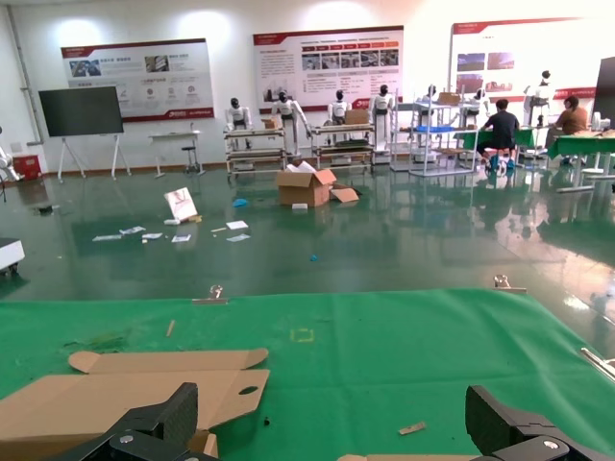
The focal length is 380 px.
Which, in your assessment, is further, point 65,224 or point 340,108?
point 340,108

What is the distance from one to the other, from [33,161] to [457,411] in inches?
297.18

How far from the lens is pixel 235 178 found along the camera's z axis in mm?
6215

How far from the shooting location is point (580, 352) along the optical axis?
0.55 metres

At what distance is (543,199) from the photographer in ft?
15.86

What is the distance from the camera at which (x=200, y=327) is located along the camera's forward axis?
0.67m

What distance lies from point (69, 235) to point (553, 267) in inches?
176.58

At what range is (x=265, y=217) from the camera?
168.54 inches

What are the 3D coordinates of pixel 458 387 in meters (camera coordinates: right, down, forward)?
(0.197, 0.204, 0.493)

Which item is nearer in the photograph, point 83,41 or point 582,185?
point 582,185

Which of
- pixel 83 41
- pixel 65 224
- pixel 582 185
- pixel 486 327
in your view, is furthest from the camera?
pixel 83 41

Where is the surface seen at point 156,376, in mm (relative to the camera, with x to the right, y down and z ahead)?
(-218, 204, 532)

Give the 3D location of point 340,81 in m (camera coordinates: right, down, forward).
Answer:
(0.528, -2.581, 6.383)

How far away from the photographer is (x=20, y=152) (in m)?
5.98

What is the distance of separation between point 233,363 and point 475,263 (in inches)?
113.03

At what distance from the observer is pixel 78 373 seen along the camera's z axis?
1.829ft

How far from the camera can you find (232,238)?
364.4cm

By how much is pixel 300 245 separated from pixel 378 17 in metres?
4.59

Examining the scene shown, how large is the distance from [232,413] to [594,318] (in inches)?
102.46

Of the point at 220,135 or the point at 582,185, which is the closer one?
the point at 582,185

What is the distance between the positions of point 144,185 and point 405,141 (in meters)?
4.41

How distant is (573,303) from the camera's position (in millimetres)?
2417

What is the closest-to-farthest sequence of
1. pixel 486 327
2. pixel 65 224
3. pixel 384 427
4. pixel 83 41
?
pixel 384 427
pixel 486 327
pixel 65 224
pixel 83 41
